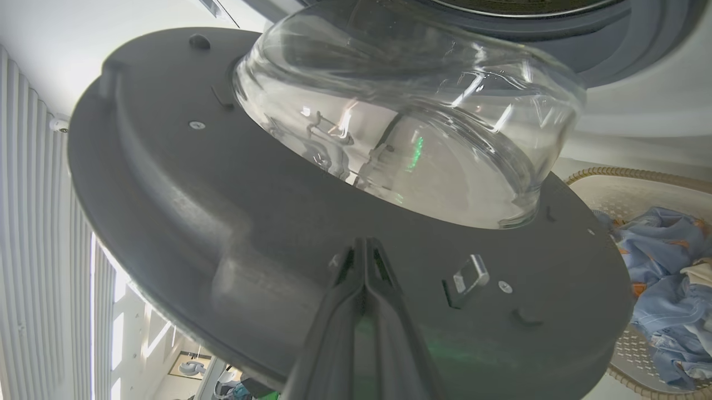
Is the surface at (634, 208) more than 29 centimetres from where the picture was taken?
Yes.
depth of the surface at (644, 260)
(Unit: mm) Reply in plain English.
Looking through the camera, the surface at (644, 260) is about 333 millimetres away.
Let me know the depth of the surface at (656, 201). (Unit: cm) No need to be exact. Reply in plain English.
The surface at (656, 201) is at a depth of 37 centimetres.
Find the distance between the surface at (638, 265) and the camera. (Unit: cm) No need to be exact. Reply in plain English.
From where the picture was taken, the surface at (638, 265) is about 34 centimetres away.
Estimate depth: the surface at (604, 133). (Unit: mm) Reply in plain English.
In camera coordinates, the surface at (604, 133) has a depth of 313 millimetres.
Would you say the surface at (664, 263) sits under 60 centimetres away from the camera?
Yes.
